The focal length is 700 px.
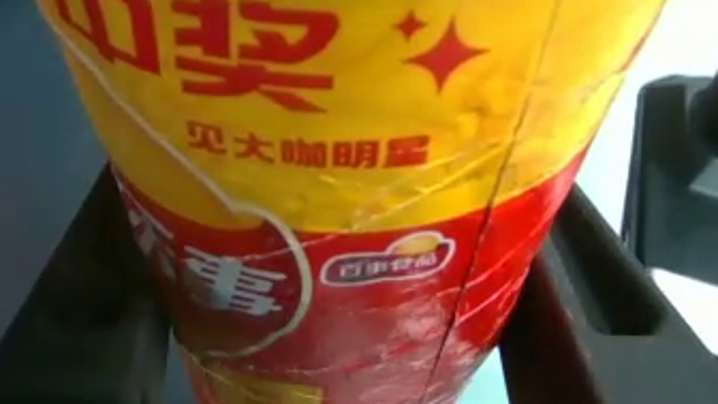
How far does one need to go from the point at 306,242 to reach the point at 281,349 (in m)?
0.02

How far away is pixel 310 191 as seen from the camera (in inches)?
2.40

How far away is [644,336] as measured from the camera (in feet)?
0.28

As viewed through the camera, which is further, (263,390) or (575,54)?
(263,390)

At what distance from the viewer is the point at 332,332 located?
0.260 ft

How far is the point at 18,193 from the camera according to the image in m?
0.32

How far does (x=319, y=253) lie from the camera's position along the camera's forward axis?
68mm

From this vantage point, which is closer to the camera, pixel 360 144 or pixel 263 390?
pixel 360 144

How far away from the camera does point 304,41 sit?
4.8cm

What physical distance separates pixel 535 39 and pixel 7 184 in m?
0.33

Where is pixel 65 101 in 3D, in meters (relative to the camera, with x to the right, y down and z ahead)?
(-0.160, -0.055, 0.362)

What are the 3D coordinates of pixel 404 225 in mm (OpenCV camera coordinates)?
(4, 2, 66)

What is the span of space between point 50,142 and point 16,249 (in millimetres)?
68

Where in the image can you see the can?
(357,129)

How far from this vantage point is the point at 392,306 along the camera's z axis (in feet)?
0.25

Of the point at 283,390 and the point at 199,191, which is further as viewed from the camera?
the point at 283,390

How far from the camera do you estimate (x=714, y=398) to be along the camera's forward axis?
80 millimetres
